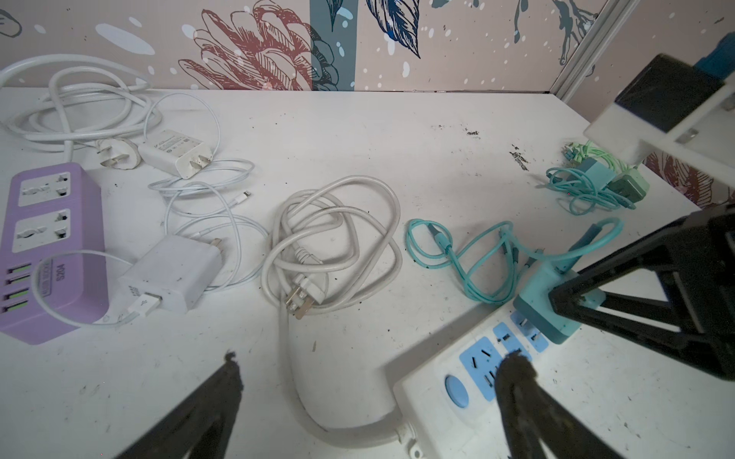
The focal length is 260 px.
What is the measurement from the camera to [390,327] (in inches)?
9.44

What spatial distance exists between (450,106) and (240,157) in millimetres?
410

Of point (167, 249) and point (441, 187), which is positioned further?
point (441, 187)

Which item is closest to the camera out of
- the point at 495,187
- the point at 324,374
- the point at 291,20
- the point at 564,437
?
the point at 564,437

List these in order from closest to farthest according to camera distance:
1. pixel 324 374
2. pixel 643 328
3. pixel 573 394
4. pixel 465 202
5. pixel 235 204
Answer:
pixel 643 328 < pixel 324 374 < pixel 573 394 < pixel 235 204 < pixel 465 202

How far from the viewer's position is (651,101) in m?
0.132

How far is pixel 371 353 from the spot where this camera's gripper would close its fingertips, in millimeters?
141

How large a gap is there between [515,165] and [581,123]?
293 millimetres

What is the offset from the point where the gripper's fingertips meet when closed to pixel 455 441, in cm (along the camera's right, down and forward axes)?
(6.1, 8.7, 8.0)

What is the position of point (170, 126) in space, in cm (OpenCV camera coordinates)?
(-27.1, -12.6, 35.8)

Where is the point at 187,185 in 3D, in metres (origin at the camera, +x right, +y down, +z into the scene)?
(-0.202, -0.040, 0.291)

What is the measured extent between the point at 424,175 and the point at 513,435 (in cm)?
32.7

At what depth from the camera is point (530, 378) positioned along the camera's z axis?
0.262ft

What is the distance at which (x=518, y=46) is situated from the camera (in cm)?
58.7

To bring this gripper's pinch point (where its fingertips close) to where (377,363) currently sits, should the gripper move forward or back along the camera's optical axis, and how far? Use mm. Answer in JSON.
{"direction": "forward", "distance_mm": 126}

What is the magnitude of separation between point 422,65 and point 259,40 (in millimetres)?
325

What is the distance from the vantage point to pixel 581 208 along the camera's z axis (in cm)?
39.5

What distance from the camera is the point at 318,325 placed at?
23.1 cm

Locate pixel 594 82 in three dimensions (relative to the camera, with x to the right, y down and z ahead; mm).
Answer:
(557, -321, 627)

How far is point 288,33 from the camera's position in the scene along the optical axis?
1.465 ft

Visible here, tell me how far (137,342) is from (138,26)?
0.436 meters

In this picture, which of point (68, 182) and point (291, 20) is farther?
point (291, 20)

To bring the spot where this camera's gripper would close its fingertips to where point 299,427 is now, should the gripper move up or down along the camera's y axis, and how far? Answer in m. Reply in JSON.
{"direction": "down", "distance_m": 0.087}

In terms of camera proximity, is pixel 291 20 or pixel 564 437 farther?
pixel 291 20

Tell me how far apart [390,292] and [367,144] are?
0.759 feet

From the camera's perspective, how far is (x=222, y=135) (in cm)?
36.5

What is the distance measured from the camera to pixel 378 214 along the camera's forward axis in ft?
1.055
